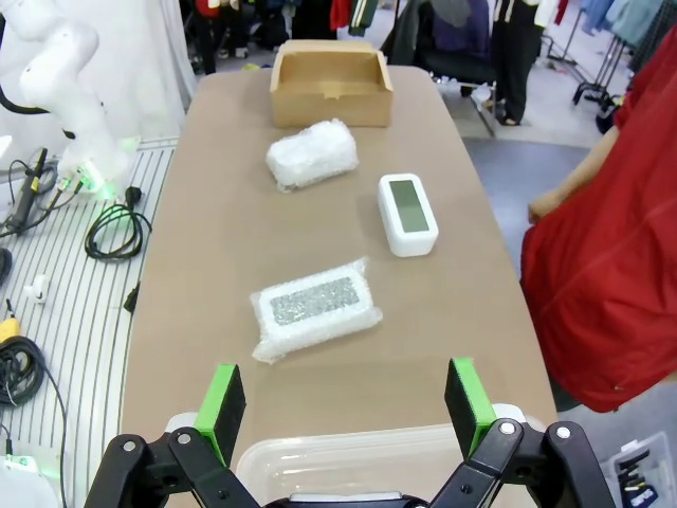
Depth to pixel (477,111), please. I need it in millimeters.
Looks like 2391 mm.
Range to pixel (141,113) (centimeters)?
179.0 cm or so.
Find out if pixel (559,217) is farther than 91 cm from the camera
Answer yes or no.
no
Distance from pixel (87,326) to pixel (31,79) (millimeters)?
Approximately 507 mm.
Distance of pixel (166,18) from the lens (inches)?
63.1 in, roughly.
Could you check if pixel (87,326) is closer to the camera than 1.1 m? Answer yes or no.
yes
